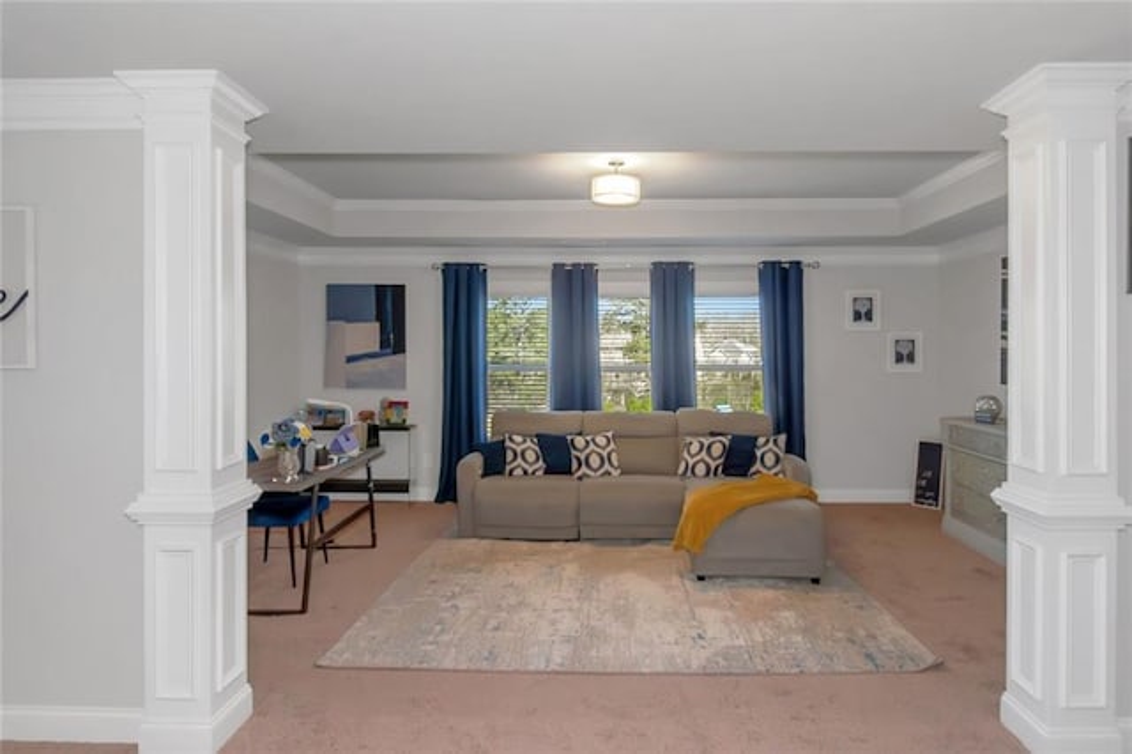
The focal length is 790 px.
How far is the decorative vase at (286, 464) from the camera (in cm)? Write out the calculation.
Edges: (287, 446), (288, 483)
True size ≈ 21.2 cm
Apparent size = √((288 − 287)² + (483 − 446)²) = 37 px
Depth = focal length × true size / apparent size = 790 × 21.2 / 37 = 452.6 cm
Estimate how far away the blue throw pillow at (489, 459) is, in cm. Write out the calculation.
Edges: (489, 441), (489, 476)
True size ≈ 28.5 cm
Apparent size = 476 − 441 = 35 px
Depth = focal length × true size / apparent size = 790 × 28.5 / 35 = 643.3 cm
